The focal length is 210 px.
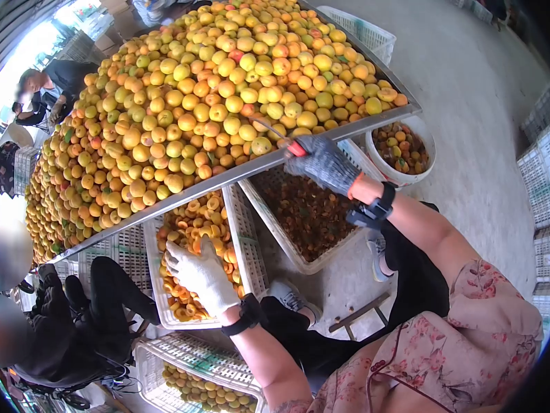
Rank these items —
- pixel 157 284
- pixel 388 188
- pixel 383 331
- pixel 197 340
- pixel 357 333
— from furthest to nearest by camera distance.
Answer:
pixel 197 340 → pixel 357 333 → pixel 157 284 → pixel 383 331 → pixel 388 188

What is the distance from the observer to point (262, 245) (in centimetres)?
83.6

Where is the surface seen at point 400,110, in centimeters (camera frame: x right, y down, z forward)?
(30.5, -22.2, 40.1)

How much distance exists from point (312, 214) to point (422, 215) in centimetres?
50.0

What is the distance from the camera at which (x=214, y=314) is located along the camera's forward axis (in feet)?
0.998

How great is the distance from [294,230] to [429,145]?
0.598 m

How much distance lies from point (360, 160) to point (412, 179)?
19.1 centimetres

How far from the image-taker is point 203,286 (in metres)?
0.302

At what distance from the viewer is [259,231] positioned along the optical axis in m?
0.850

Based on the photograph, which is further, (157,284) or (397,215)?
(157,284)

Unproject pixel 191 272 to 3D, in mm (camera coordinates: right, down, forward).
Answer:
(-134, 109, 314)

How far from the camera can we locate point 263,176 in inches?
35.17

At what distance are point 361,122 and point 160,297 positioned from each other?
0.785 m

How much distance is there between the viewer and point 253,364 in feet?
0.925

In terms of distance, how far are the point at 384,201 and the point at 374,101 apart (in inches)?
10.64

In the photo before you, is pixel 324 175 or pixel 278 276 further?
pixel 278 276

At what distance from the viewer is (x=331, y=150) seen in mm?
290

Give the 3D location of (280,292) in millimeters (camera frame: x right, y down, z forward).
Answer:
(25, 324, 748)

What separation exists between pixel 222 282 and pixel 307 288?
0.567 m

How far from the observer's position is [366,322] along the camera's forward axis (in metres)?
0.690

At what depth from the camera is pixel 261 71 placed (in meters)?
0.412

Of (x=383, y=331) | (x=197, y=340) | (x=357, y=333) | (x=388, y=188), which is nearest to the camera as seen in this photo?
(x=388, y=188)

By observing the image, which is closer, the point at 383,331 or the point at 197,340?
the point at 383,331
